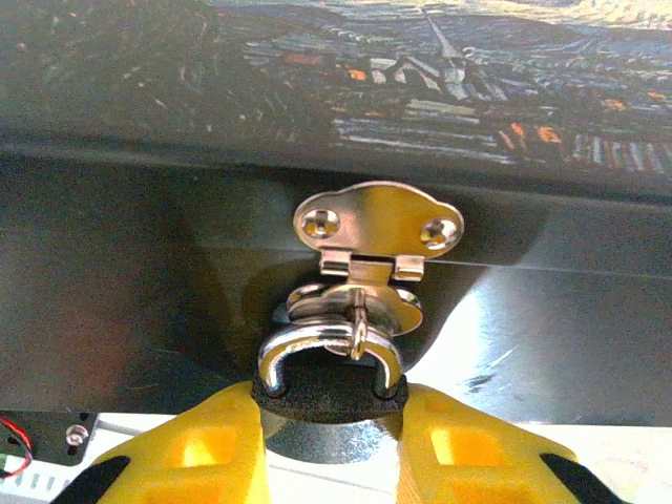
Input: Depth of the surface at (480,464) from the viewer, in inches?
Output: 2.8 inches
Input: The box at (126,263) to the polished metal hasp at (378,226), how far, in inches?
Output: 1.6 inches
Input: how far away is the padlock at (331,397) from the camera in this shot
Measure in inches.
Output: 3.1 inches
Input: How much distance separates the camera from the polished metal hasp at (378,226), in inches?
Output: 2.3 inches
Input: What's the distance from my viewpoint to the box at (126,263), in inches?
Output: 2.6 inches
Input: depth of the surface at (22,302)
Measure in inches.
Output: 2.9 inches
